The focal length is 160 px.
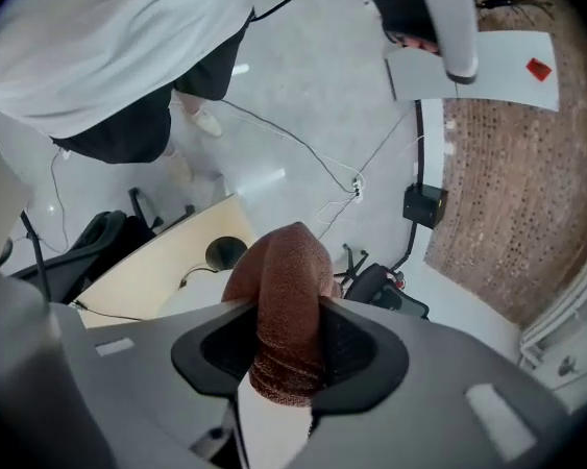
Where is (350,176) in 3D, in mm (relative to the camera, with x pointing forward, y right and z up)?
(1329, 527, 522)

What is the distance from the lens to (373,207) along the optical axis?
5.456ft

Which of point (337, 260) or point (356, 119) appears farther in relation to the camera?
point (337, 260)

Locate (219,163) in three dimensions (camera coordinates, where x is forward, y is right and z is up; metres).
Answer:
(0.874, -0.469, 0.446)

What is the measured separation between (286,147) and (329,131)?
395mm

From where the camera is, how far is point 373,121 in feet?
3.83

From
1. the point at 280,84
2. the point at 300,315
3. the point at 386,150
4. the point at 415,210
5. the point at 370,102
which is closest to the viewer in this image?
the point at 300,315

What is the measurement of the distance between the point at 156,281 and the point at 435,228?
305.4 cm

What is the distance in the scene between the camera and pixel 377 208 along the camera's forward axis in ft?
5.58

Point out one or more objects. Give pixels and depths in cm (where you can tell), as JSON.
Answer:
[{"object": "shade", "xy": [199, 297]}, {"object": "cloth", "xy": [290, 271], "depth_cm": 9.6}]

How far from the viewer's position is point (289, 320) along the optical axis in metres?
0.08

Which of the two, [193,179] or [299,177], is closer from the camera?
[193,179]

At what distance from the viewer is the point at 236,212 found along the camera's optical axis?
0.32 meters

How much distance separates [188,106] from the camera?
0.63 meters

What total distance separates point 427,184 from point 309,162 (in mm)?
1900

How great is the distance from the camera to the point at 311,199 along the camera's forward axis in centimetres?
126.5

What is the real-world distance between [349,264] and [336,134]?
52.04 inches

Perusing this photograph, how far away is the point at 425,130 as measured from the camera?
1392mm
